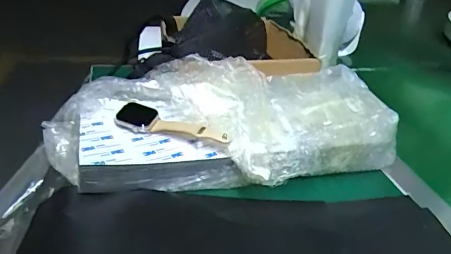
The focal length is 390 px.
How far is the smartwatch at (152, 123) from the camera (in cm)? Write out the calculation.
Opposite edges: (122, 108), (228, 143)
True span ≈ 11.9 cm
Span in pixels = √((228 - 122)² + (143 - 108)²) = 112 px
Depth = focal length · true span / span in pixels = 390 · 11.9 / 112 = 41.4 cm
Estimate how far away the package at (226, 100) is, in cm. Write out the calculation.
Opposite edges: (44, 134), (397, 113)
True span ≈ 39.7 cm
Span in pixels = √((397 - 44)² + (134 - 113)²) = 354 px
Depth = focal length · true span / span in pixels = 390 · 39.7 / 354 = 43.7 cm
